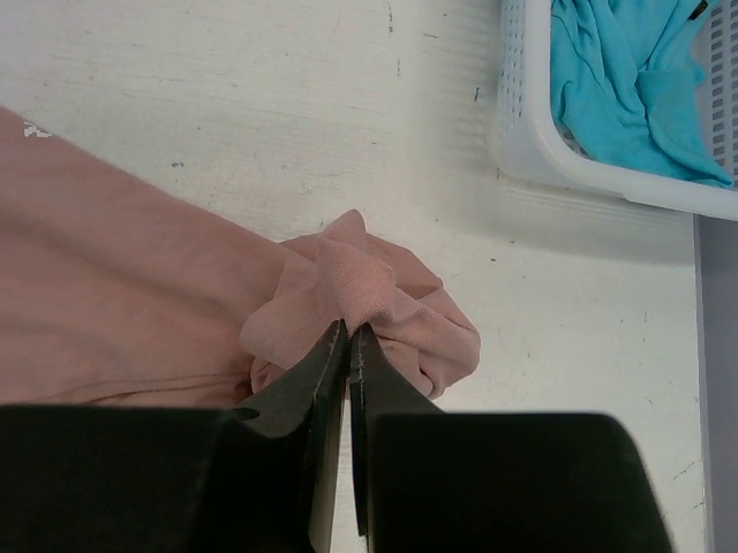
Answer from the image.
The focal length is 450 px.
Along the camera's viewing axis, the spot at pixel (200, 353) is 242 mm out.
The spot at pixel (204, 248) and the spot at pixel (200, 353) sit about 58 mm from each other.
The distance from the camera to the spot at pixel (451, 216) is 325 mm.
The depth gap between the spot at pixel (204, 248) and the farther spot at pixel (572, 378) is 87 mm.
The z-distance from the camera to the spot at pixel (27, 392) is 221 mm.
